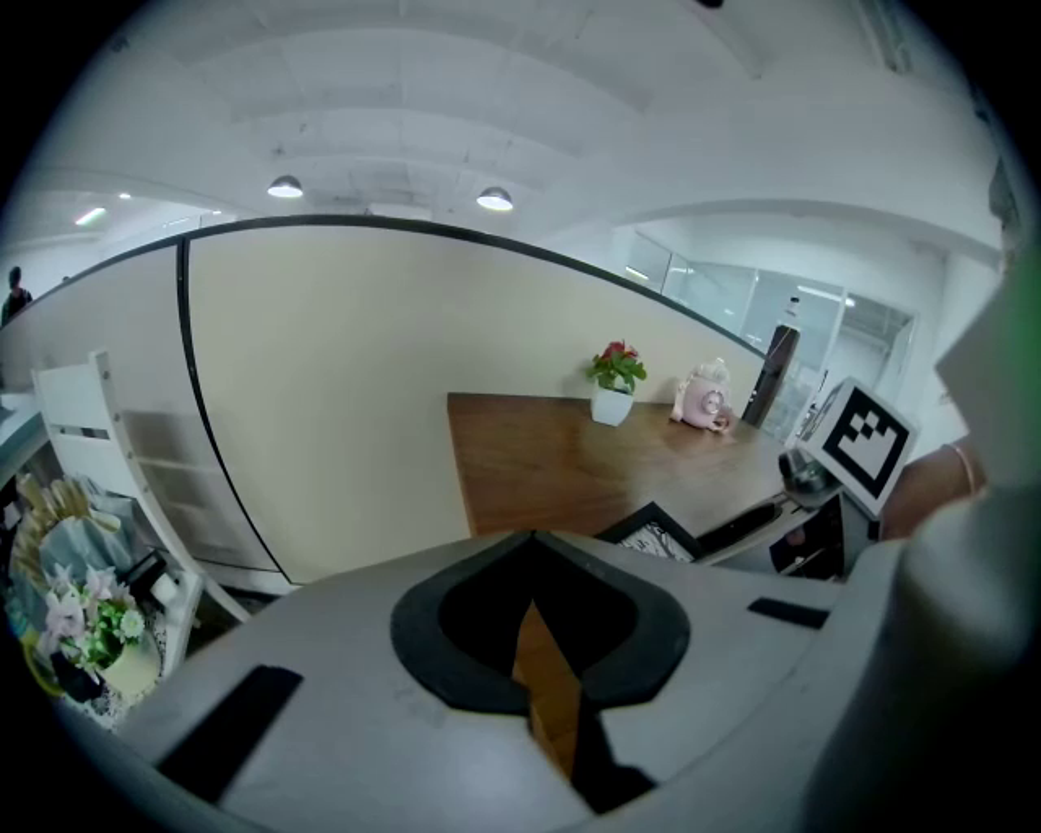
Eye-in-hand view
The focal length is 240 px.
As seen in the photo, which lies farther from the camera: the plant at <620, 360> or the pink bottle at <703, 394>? The pink bottle
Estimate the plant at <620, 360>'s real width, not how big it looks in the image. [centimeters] 7.7 cm
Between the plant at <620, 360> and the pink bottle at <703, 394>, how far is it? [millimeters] 274 mm
